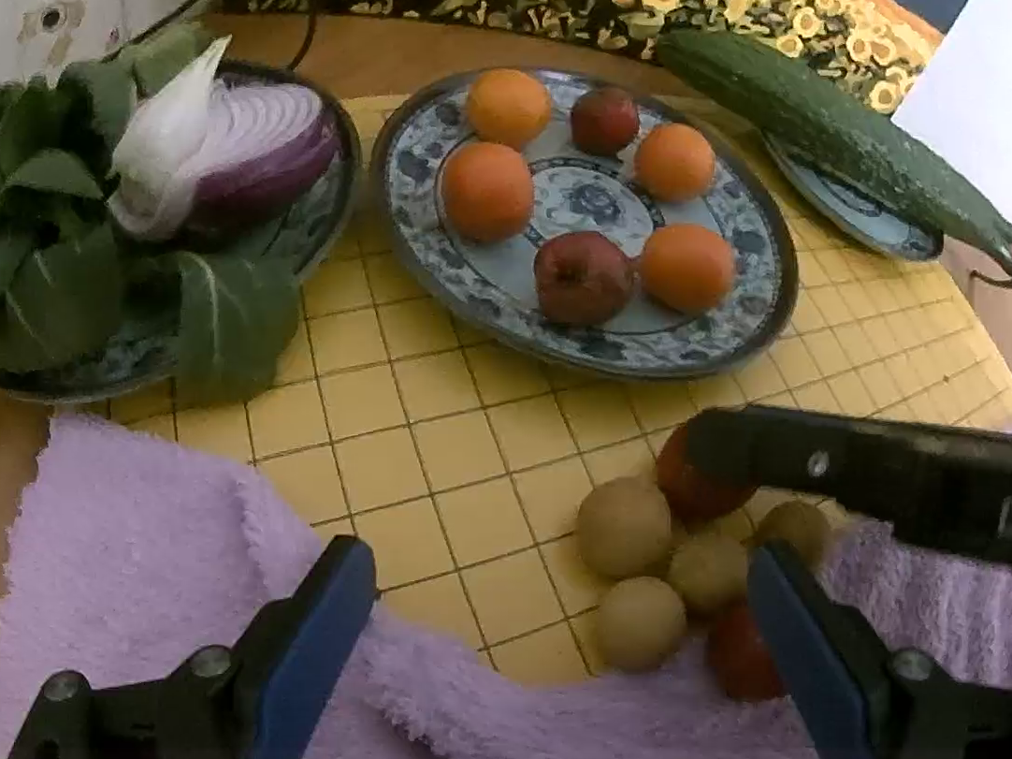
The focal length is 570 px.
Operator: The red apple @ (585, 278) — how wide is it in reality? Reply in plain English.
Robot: Around 3.1 centimeters, I'd say.
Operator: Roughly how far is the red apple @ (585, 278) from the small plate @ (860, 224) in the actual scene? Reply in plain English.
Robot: 22.2 centimeters
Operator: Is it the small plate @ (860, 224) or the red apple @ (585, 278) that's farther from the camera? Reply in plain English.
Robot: The small plate is further away.
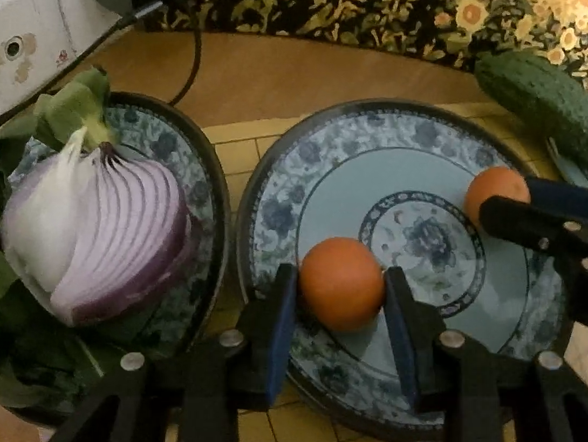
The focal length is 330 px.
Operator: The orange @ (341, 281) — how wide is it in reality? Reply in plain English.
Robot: Around 3.0 centimeters, I'd say.
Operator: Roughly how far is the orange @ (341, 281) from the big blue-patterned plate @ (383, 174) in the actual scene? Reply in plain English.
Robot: 8.1 centimeters
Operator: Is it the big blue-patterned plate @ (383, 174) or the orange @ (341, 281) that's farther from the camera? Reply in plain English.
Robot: The big blue-patterned plate is further away.
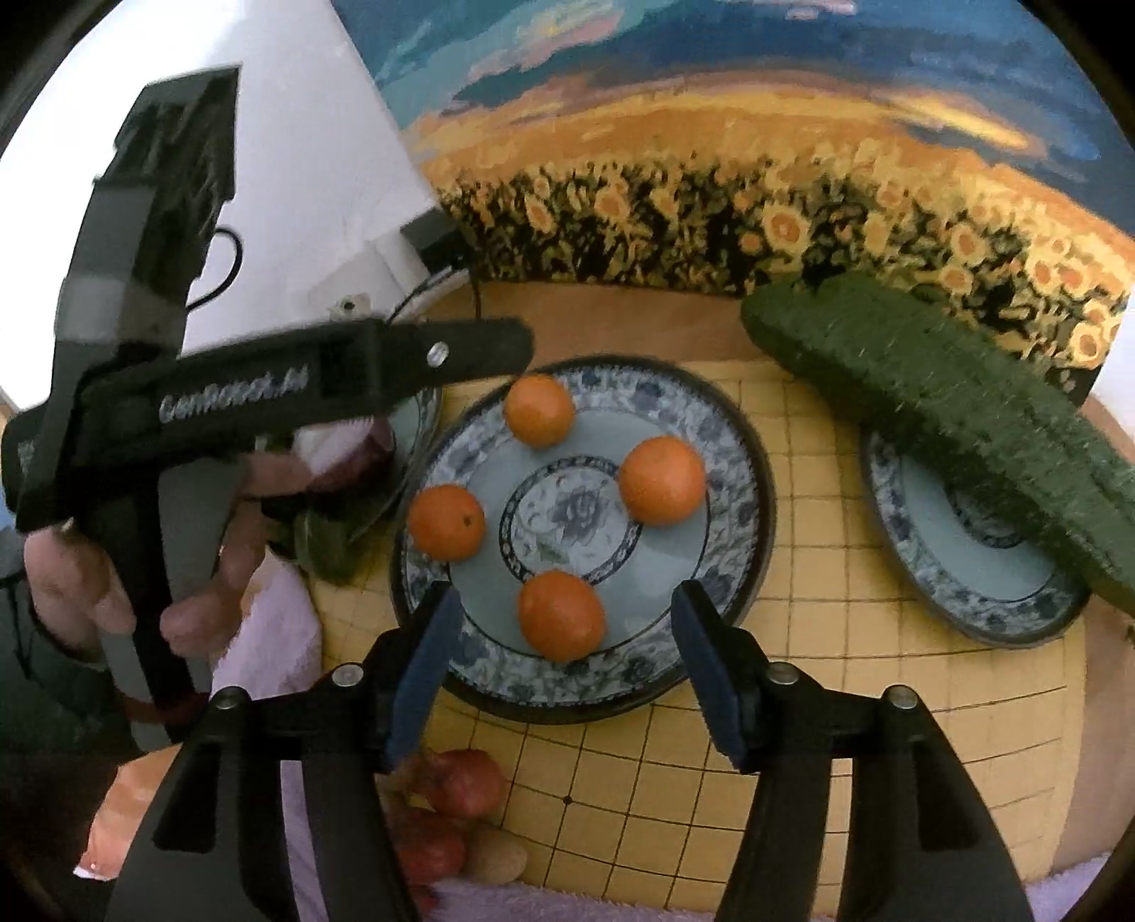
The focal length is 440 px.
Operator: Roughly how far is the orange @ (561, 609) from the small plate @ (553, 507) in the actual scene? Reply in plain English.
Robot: 6.7 centimeters
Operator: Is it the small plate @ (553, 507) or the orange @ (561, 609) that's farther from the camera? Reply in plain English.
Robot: The small plate is further away.
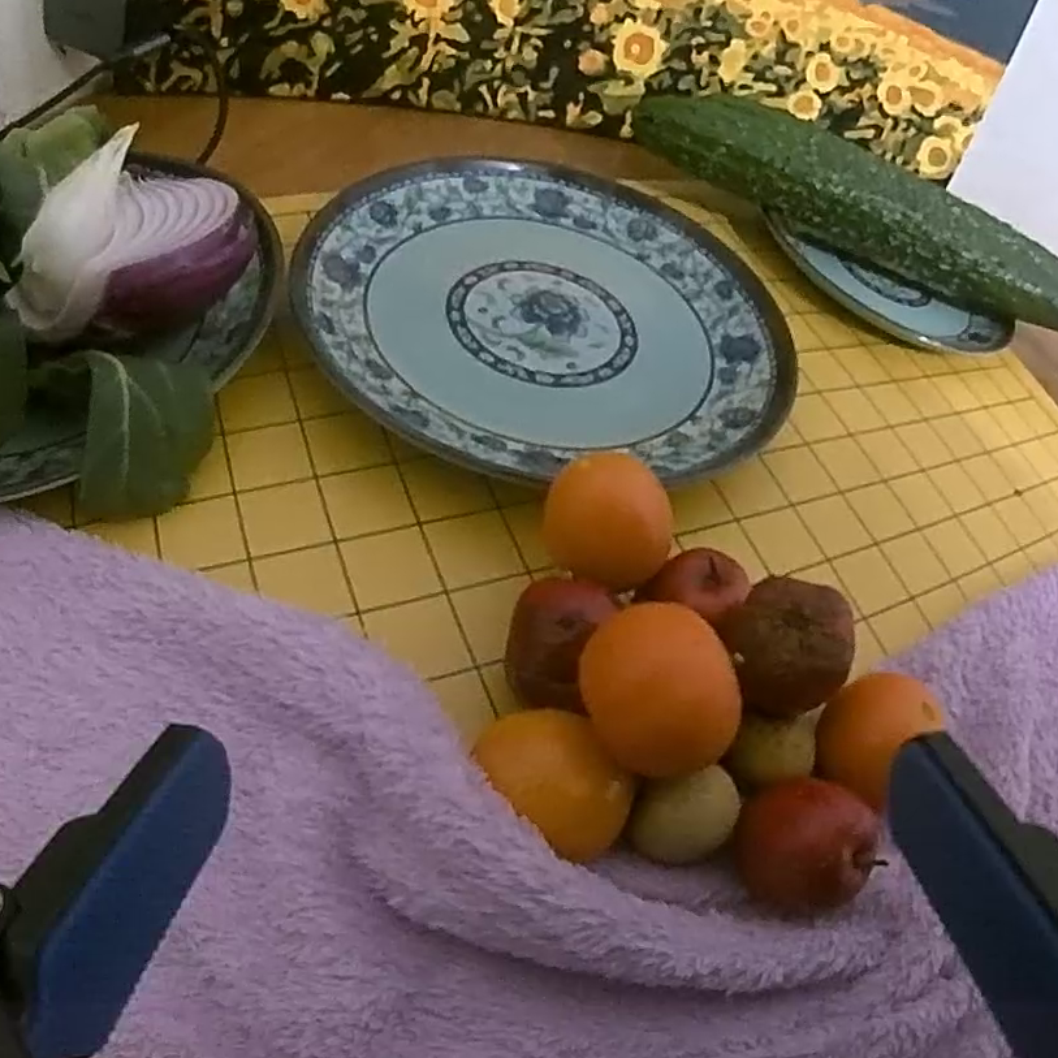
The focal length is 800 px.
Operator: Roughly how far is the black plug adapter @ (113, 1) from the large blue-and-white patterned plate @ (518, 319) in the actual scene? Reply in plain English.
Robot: 24.0 centimeters
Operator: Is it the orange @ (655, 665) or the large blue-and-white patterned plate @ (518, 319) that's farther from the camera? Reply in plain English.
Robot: The large blue-and-white patterned plate is further away.
